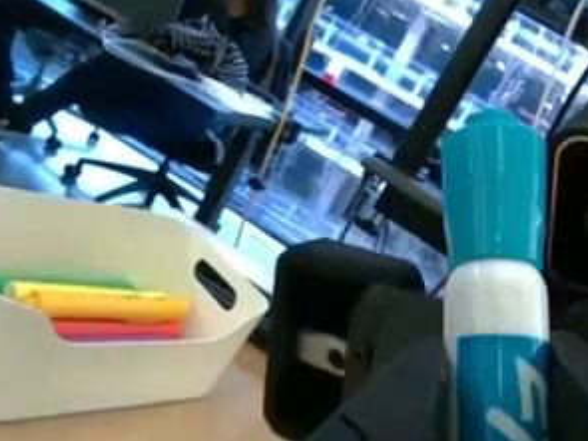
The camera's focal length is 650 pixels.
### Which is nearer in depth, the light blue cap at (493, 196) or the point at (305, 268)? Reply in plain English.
The light blue cap at (493, 196) and the point at (305, 268) differ in depth, and the closer of them is the light blue cap at (493, 196).

